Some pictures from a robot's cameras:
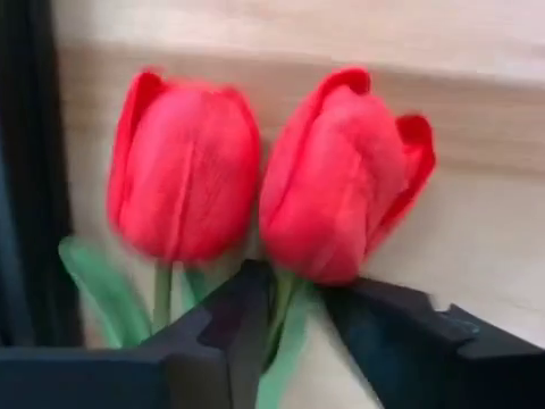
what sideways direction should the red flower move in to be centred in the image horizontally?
Right.
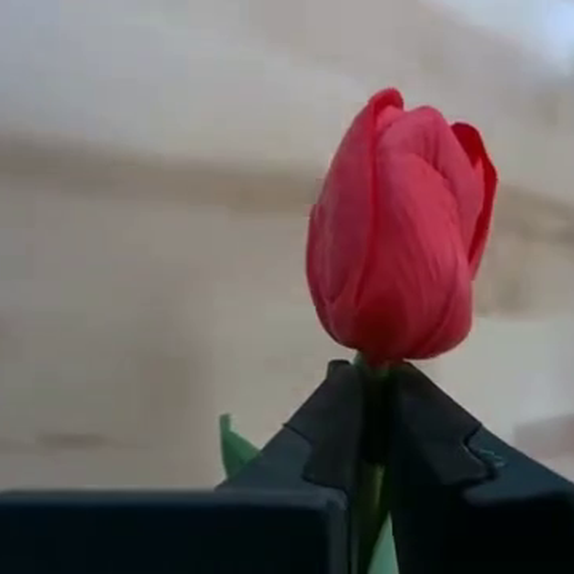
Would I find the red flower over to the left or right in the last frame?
Right.
